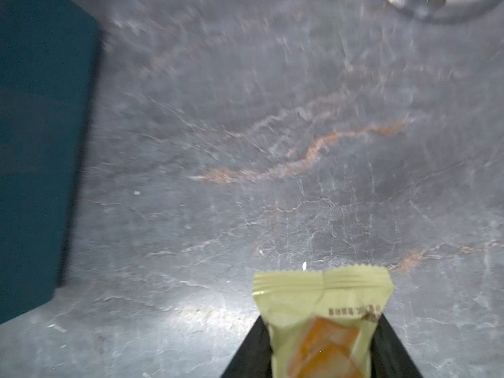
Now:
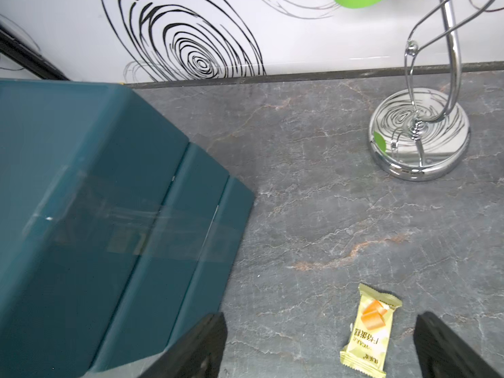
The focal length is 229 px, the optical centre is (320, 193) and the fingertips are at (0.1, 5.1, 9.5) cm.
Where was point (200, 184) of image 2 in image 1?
out of view
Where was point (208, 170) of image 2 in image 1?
out of view
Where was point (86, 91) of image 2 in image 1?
out of view
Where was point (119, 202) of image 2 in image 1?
out of view
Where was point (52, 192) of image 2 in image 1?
out of view
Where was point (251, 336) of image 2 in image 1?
[138, 288]
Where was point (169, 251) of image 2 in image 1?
out of view
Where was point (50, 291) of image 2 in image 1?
out of view
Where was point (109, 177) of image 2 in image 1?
out of view
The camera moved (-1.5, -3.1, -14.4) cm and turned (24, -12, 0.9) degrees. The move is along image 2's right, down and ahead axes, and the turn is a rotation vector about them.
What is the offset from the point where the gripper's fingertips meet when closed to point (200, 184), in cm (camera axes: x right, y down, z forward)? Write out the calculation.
Same point in image 1: out of view, so can't triangulate
Depth by eye ≈ 25.5 cm
Right of the camera = (x − centre x) × depth ÷ focal length = (200 − 320) × 25.5 ÷ 229 = -13.4 cm
Down from the camera = (y − centre y) × depth ÷ focal length = (184 − 193) × 25.5 ÷ 229 = -1.0 cm
Offset = (right, down, depth) − fingertips = (-13.4, -1.0, 25.5) − (0.1, 5.1, 9.5) = (-13.5, -6.1, 16.0) cm
Would closing now pinch that exact spot? no
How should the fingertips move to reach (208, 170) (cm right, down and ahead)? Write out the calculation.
Same point in image 1: out of view, so can't triangulate
Depth by eye ≈ 26.4 cm
Right of the camera ≈ -12.8 cm
Down from the camera ≈ -2.5 cm
Offset = (right, down, depth) − fingertips = (-12.8, -2.5, 26.4) − (0.1, 5.1, 9.5) = (-12.9, -7.6, 16.9) cm
Would closing now pinch that exact spot? no
